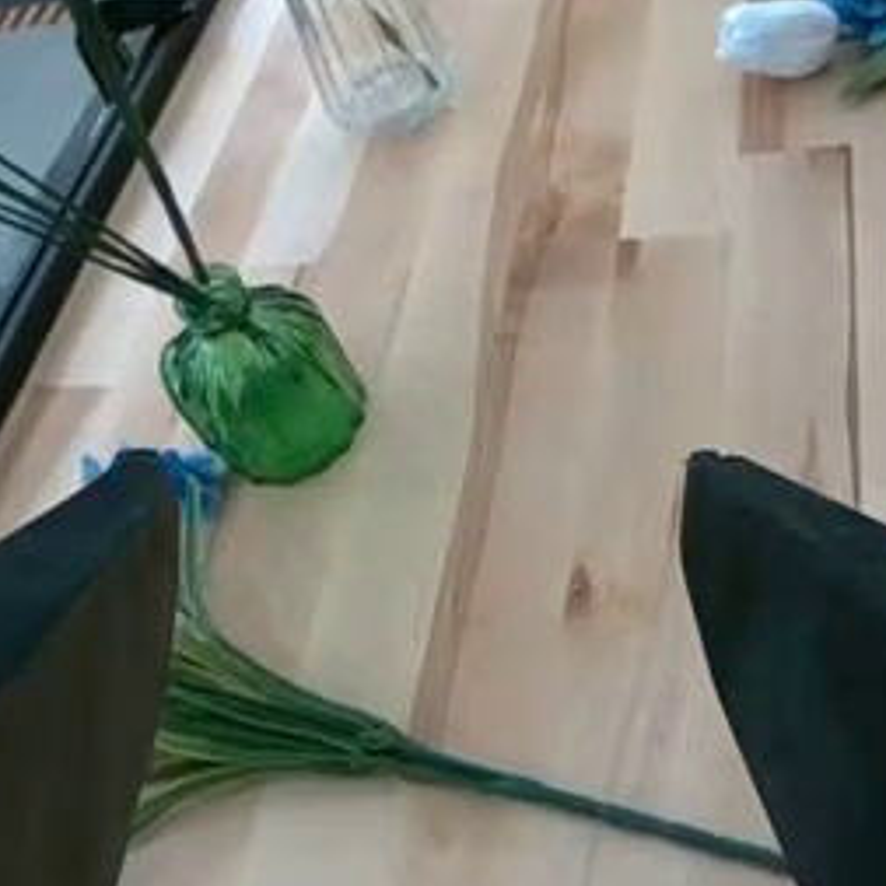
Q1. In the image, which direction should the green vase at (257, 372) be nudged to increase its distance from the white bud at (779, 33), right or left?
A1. left

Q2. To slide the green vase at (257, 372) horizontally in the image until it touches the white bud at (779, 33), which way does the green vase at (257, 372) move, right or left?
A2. right

